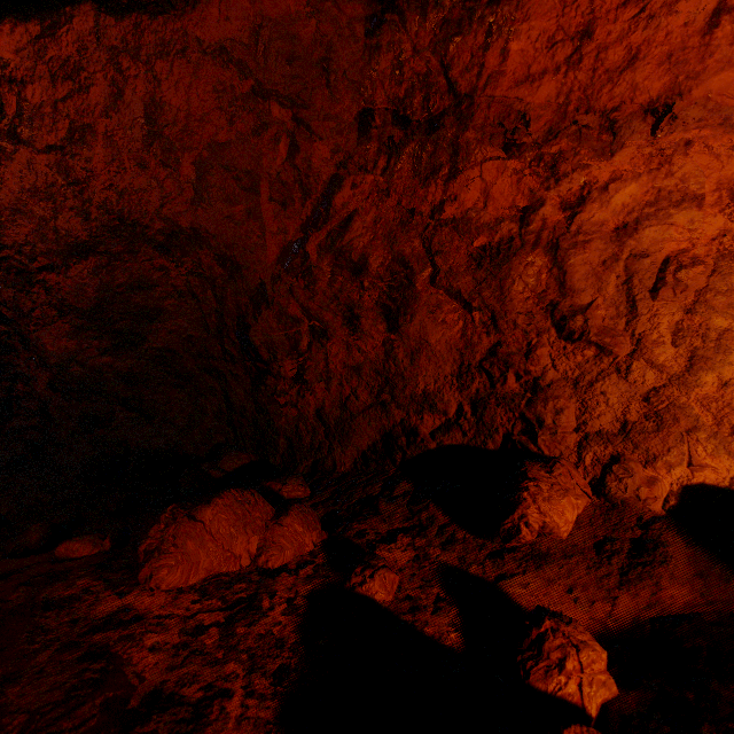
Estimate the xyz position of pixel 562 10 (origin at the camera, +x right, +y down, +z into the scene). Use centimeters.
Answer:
(76, -138, 142)

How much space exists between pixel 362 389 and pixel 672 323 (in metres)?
1.26

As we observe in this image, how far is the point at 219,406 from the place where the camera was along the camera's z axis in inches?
94.7

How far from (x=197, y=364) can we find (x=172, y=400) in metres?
0.31

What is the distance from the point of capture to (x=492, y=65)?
5.00ft

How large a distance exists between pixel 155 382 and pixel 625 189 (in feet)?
8.77

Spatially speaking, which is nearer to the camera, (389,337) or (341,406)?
(389,337)

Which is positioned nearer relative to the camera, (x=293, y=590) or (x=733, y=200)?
(x=293, y=590)

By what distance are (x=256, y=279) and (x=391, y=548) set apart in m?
1.53

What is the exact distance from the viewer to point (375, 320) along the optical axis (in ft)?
6.04

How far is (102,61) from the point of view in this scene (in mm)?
1859

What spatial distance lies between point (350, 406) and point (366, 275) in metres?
0.68

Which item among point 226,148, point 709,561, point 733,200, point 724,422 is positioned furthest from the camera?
point 226,148

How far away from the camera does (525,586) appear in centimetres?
108

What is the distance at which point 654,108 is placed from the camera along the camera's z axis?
134 centimetres

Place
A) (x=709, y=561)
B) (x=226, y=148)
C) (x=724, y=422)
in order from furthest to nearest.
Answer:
(x=226, y=148) > (x=724, y=422) > (x=709, y=561)

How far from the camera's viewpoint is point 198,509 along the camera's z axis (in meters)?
1.20

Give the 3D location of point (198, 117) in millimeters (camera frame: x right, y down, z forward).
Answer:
(-884, -1313, 1932)

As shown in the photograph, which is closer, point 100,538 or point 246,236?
point 100,538

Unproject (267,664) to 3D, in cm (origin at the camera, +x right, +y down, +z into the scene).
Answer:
(-24, 73, 89)

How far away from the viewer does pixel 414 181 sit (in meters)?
1.72

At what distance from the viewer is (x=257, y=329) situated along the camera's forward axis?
6.82 feet

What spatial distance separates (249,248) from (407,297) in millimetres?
947
